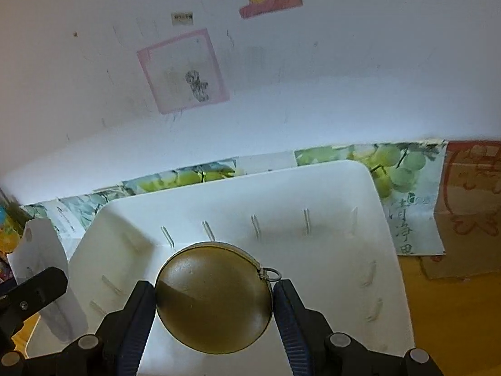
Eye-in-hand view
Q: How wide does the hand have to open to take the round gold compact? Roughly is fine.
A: 5 cm
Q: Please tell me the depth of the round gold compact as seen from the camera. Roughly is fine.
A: 11 cm
